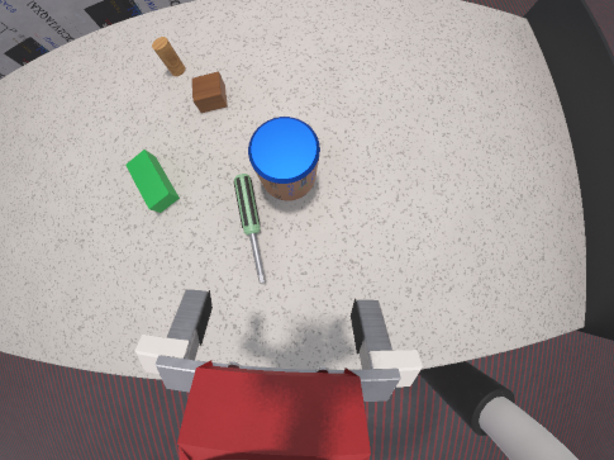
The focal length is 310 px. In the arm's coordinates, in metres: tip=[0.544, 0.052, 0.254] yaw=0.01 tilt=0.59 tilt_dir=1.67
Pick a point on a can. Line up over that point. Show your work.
Can: at (285, 157)
Spot straight below the gripper: (293, 274)
Offset right in the picture: about -0.013 m
Offset up in the picture: about 0.122 m
Picture right, in the arm's axes = (cos(yaw), sin(yaw)) = (cos(0.01), sin(0.01)) = (1.000, 0.010)
Picture up, in the arm's axes = (-sin(yaw), cos(yaw)) = (-0.010, 1.000)
Move = offset right * picture right + offset up * picture up = -0.013 * (1.000, 0.010) + 0.122 * (-0.010, 1.000) = (-0.014, 0.122) m
Target = tip + move = (0.544, 0.052) + (-0.014, 0.122) = (0.530, 0.174) m
Length of the move = sqrt((-0.014)^2 + 0.122^2) = 0.123 m
Lined up before moving (within 0.02 m)? 0.123 >= 0.02, so no
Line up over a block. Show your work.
Block: at (152, 181)
Spot straight below the gripper: (293, 274)
Offset right in the picture: about -0.195 m
Offset up in the picture: about 0.111 m
Picture right, in the arm's axes = (cos(yaw), sin(yaw)) = (cos(0.01), sin(0.01)) = (1.000, 0.010)
Picture up, in the arm's axes = (-sin(yaw), cos(yaw)) = (-0.010, 1.000)
Move = offset right * picture right + offset up * picture up = -0.195 * (1.000, 0.010) + 0.111 * (-0.010, 1.000) = (-0.196, 0.109) m
Target = tip + move = (0.544, 0.052) + (-0.196, 0.109) = (0.348, 0.161) m
Length of the move = sqrt((-0.196)^2 + 0.109^2) = 0.224 m
Lined up before moving (within 0.02 m)? 0.224 >= 0.02, so no
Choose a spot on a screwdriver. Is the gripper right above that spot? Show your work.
Screwdriver: at (250, 217)
Spot straight below the gripper: (293, 274)
Offset right in the picture: about -0.059 m
Offset up in the picture: about 0.070 m
Picture right, in the arm's axes = (cos(yaw), sin(yaw)) = (cos(0.01), sin(0.01)) = (1.000, 0.010)
Picture up, in the arm's axes = (-sin(yaw), cos(yaw)) = (-0.010, 1.000)
Move = offset right * picture right + offset up * picture up = -0.059 * (1.000, 0.010) + 0.070 * (-0.010, 1.000) = (-0.060, 0.069) m
Target = tip + move = (0.544, 0.052) + (-0.060, 0.069) = (0.484, 0.121) m
Length of the move = sqrt((-0.060)^2 + 0.069^2) = 0.091 m
Lined up (within 0.02 m)? 0.091 >= 0.02, so no
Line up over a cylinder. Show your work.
Cylinder: at (169, 56)
Spot straight below the gripper: (293, 274)
Offset right in the picture: about -0.198 m
Offset up in the picture: about 0.301 m
Picture right, in the arm's axes = (cos(yaw), sin(yaw)) = (cos(0.01), sin(0.01)) = (1.000, 0.010)
Picture up, in the arm's axes = (-sin(yaw), cos(yaw)) = (-0.010, 1.000)
Move = offset right * picture right + offset up * picture up = -0.198 * (1.000, 0.010) + 0.301 * (-0.010, 1.000) = (-0.201, 0.299) m
Target = tip + move = (0.544, 0.052) + (-0.201, 0.299) = (0.343, 0.351) m
Length of the move = sqrt((-0.201)^2 + 0.299^2) = 0.360 m
Lined up before moving (within 0.02 m)? 0.360 >= 0.02, so no
